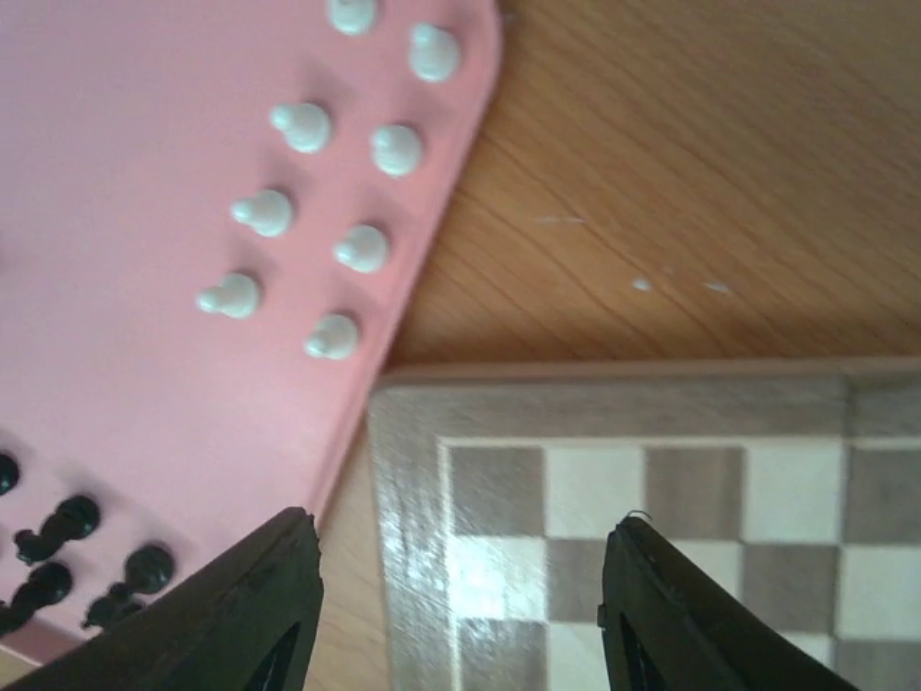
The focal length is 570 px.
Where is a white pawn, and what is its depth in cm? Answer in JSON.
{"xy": [266, 212], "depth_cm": 18.7}
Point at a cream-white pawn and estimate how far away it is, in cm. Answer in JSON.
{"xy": [334, 339], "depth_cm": 19.1}
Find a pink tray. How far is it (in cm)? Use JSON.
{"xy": [196, 421], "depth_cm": 21.5}
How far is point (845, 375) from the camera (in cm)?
16.1
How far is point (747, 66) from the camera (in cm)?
17.1
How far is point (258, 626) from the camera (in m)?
0.068
